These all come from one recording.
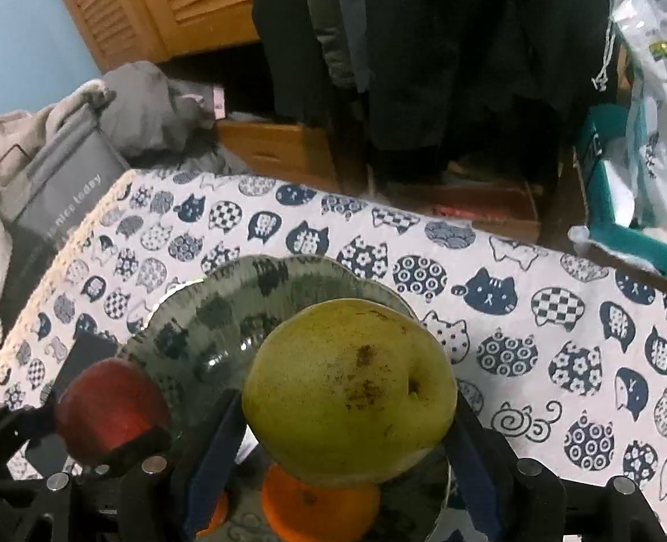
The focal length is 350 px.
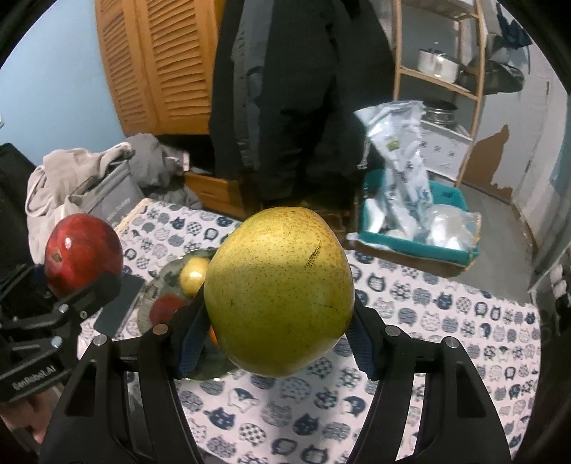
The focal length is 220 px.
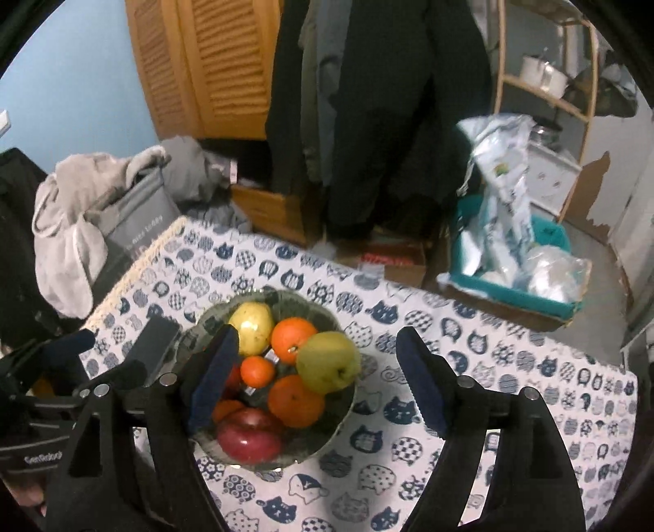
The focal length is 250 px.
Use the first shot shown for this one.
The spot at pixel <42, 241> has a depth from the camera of 0.386 m.
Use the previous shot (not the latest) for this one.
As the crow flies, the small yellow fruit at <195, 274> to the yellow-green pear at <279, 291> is 0.322 m.
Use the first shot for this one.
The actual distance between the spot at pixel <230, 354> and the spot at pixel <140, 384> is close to 0.113 m.
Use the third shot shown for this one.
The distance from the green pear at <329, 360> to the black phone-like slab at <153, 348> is 0.303 m.
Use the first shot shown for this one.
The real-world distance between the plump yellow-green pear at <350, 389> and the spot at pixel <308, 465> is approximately 0.024 m.
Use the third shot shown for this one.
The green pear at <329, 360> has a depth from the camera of 0.232 m.
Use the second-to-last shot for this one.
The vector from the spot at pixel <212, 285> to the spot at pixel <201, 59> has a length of 0.734 m.
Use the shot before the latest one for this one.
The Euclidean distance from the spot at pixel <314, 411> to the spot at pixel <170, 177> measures 0.914 m.
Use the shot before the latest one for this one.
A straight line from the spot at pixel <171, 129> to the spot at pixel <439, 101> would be 1.081 m long.
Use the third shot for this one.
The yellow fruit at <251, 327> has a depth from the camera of 0.310 m.
